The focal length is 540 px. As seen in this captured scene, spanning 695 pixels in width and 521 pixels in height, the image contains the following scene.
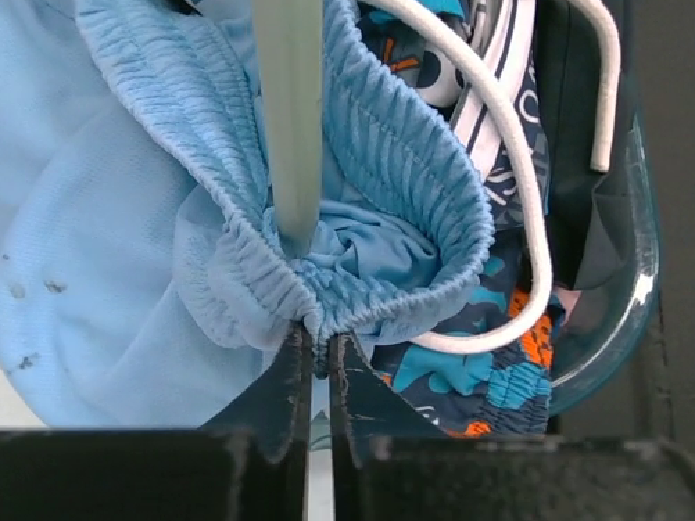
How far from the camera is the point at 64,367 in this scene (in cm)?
20.9

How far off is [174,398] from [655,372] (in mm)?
258

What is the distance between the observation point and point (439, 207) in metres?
0.159

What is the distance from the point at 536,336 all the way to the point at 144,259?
0.164m

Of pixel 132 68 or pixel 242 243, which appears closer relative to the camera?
pixel 242 243

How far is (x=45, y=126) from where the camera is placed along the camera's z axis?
0.672ft

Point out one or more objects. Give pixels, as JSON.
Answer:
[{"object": "clear tub", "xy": [630, 286]}, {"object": "pale green hanger", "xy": [285, 76]}, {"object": "looped white cord", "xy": [519, 146]}]

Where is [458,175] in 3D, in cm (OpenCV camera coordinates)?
(3.0, -2.3, 14.9)

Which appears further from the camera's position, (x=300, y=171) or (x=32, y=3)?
(x=32, y=3)

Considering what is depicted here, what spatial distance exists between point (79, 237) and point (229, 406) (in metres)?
0.143

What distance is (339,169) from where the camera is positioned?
0.175 meters

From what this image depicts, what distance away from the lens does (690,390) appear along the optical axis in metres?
0.299

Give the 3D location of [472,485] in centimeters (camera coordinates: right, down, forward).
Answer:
(0.8, 1.4, 3.3)

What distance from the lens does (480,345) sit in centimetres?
20.3

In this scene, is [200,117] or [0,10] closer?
[200,117]

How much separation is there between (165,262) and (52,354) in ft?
0.215

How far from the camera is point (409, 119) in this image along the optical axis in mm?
149

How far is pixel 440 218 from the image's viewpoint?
6.27 inches
